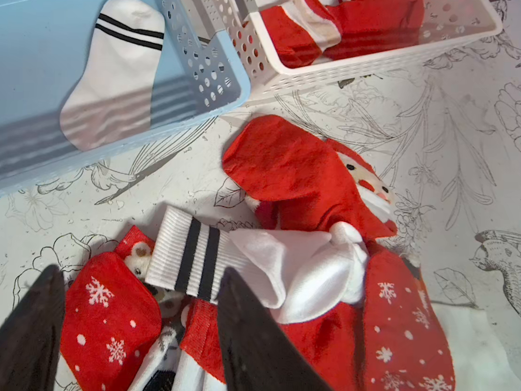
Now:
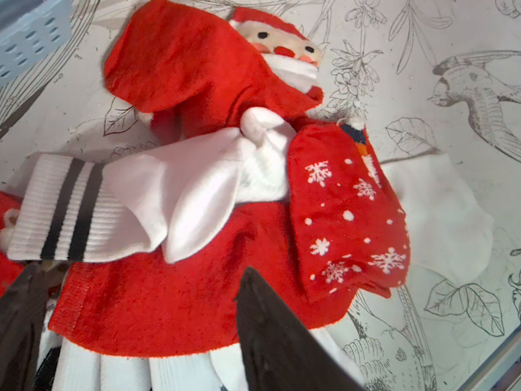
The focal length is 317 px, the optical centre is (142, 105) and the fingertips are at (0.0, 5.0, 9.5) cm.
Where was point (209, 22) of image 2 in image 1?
[322, 148]
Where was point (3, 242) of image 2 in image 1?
[130, 266]
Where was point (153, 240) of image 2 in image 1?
[279, 301]
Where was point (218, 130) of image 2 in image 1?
[314, 231]
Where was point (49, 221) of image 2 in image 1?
[178, 261]
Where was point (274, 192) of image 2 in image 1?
[351, 295]
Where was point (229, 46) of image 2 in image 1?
[334, 170]
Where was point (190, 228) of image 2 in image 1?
[305, 300]
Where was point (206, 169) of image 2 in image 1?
[324, 258]
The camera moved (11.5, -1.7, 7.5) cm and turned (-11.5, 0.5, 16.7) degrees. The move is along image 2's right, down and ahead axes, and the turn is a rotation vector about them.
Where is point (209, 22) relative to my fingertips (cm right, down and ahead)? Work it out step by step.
In image 1: (322, 148)
Lens distortion: small
Corrected for the turn = (322, 148) rotated by (11.5, -0.5, -16.7) degrees = (316, 32)
Shift in x = 316 − 209 = 107 px
Pixels from centre = 316 − 142 = 174 px
Depth = (focal length × move right − pixels from centre × move ahead) / shift = (317 × 11.5 − 174 × 7.5) / 107 = (3645.5 − 1305) / 107 = 2340.5 / 107 = 21.9 cm
Right of the camera ≈ 4.7 cm
Down from the camera ≈ -5.4 cm
From the fingertips = (right, down, depth) − fingertips = (4.7, -5.4, 21.9) − (0.0, 5.0, 9.5) = (4.7, -10.4, 12.4) cm
Between the fingers? no
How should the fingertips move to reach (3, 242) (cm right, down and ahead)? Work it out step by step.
In image 1: (130, 266)
Lens distortion: small
Corrected for the turn = (130, 266) rotated by (11.5, -0.5, -16.7) degrees = (163, 191)
Shift in x = 163 − 3 = 160 px
Pixels from centre = 163 − 142 = 21 px
Depth = (focal length × move right − pixels from centre × move ahead) / shift = (317 × 11.5 − 21 × 7.5) / 160 = (3645.5 − 157.5) / 160 = 3488 / 160 = 21.8 cm
Right of the camera ≈ -9.5 cm
Down from the camera ≈ 8.8 cm
From the fingertips = (right, down, depth) − fingertips = (-9.5, 8.8, 21.8) − (0.0, 5.0, 9.5) = (-9.5, 3.8, 12.3) cm
Between the fingers? no
